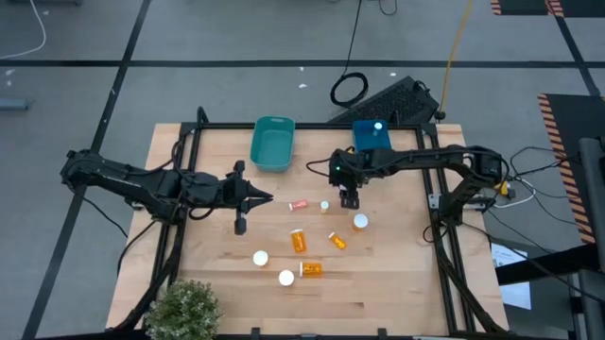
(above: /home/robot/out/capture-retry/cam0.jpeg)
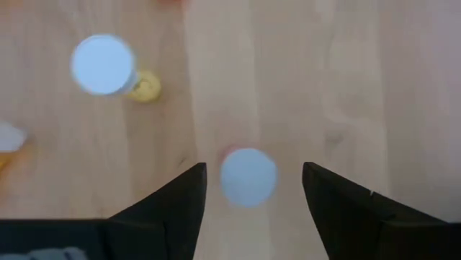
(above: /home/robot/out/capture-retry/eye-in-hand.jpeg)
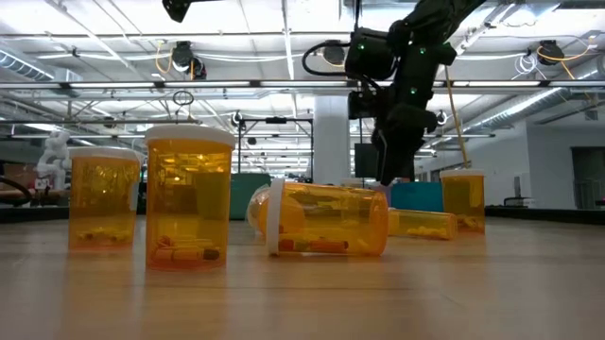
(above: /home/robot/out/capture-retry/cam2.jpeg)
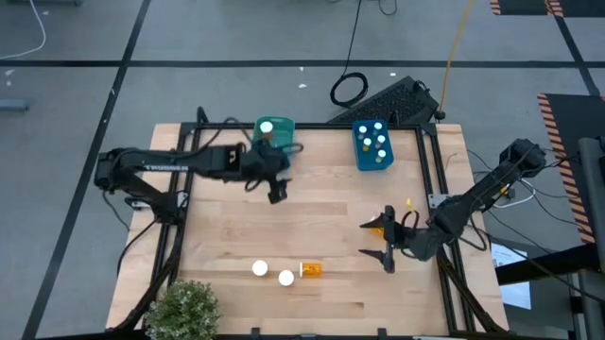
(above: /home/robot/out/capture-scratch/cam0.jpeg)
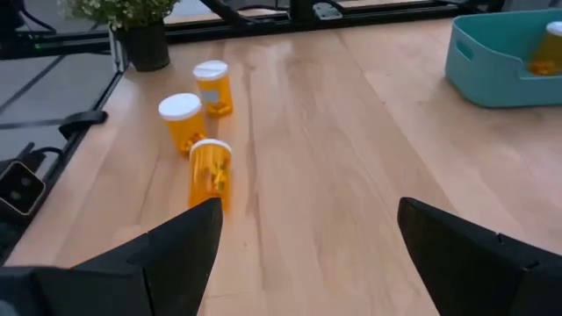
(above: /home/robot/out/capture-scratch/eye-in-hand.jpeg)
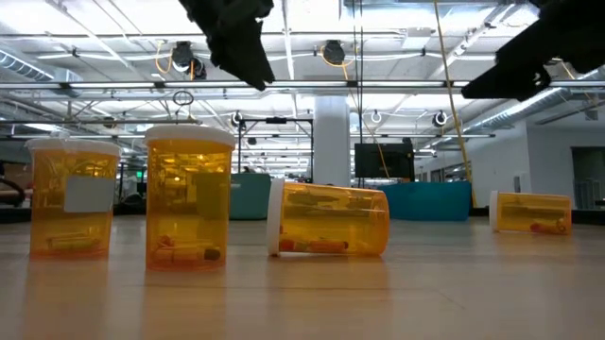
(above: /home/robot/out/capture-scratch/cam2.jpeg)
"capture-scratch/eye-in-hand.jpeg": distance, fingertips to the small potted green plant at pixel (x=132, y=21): 448 mm
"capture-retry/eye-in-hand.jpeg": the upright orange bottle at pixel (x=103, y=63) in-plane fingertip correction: left by 66 mm, then up by 48 mm
